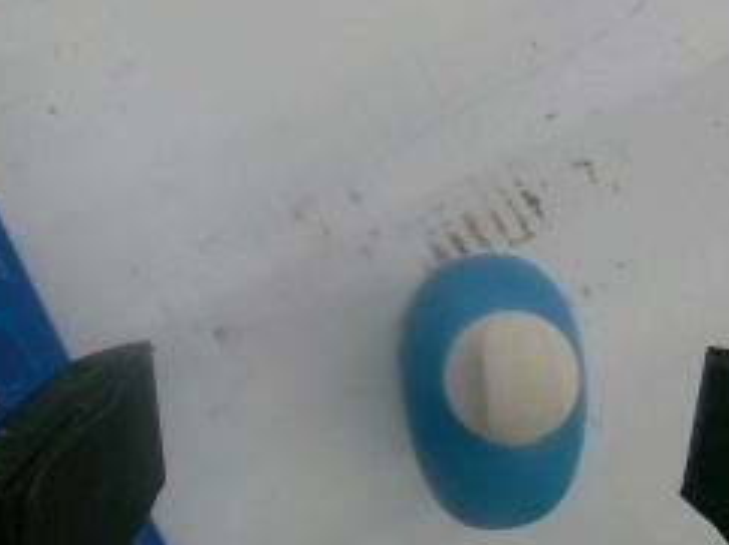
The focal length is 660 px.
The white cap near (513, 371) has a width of three centimetres.
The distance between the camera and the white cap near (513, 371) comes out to fifteen centimetres.
